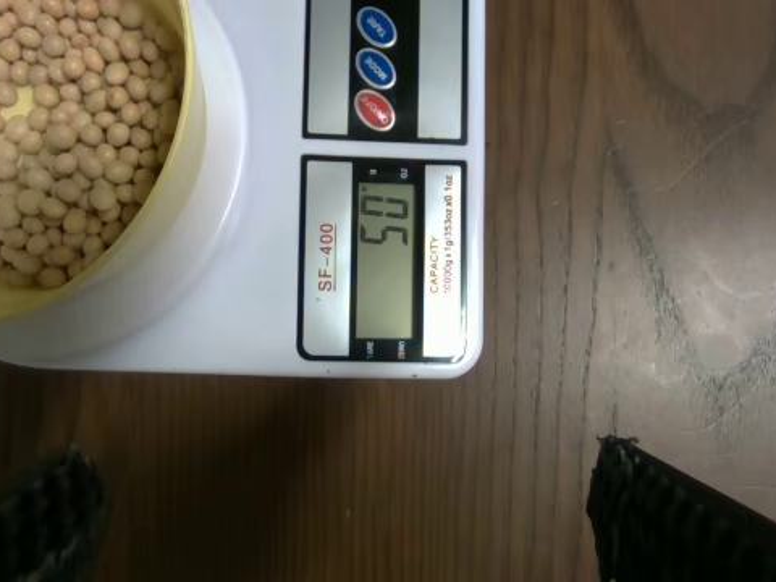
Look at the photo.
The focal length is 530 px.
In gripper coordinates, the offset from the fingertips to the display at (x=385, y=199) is 1.3 cm right, 2.2 cm up and 10.1 cm forward.
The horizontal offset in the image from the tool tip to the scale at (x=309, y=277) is 1.2 cm left.
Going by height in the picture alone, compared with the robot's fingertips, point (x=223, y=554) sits lower.
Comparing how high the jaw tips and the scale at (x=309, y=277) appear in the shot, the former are lower.
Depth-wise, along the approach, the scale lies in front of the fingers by 8.8 cm.
